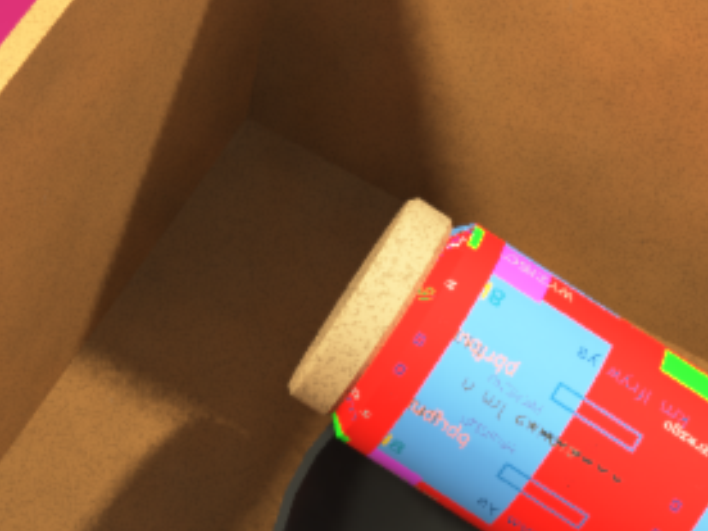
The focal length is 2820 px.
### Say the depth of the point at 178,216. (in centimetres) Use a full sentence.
Seen from the camera, the point at 178,216 lies at a depth of 93.8 cm.

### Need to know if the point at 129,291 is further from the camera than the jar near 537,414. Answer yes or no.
yes

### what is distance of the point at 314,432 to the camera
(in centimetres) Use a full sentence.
The photo places the point at 314,432 at a depth of 90.2 cm.

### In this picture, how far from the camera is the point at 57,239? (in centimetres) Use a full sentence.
The photo places the point at 57,239 at a depth of 81.1 cm.

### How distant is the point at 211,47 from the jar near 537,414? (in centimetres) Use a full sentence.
Between the jar near 537,414 and the point at 211,47, the distance is 16.6 cm.

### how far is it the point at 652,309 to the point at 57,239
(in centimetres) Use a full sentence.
The segment joining the point at 652,309 and the point at 57,239 has a length of 22.0 cm.

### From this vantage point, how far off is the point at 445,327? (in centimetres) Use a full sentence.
The point at 445,327 has a depth from the camera of 78.5 cm.

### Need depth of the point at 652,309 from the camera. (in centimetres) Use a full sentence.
From the viewpoint of this photo, the point at 652,309 is 93.0 cm away.

